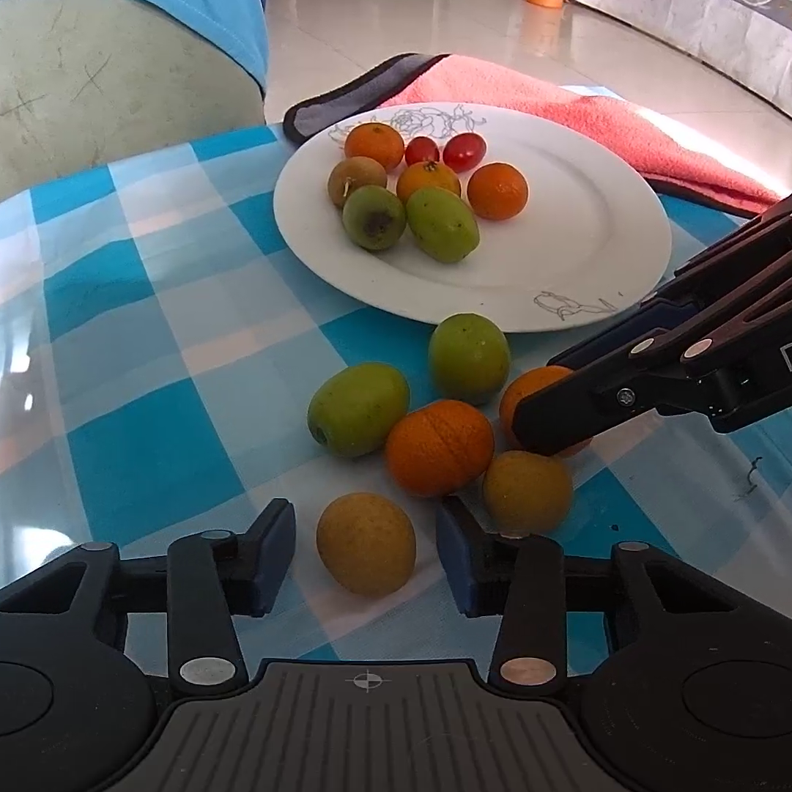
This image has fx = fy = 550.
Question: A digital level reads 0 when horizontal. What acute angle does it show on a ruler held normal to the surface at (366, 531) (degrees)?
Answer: 79°

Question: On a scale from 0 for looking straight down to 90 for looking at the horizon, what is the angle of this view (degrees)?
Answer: 37°

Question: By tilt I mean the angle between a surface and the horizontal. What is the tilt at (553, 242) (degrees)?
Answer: 1°

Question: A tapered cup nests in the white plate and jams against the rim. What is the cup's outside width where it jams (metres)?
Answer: 0.185 meters

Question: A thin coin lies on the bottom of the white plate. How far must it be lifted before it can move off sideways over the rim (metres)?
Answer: 0.013 meters

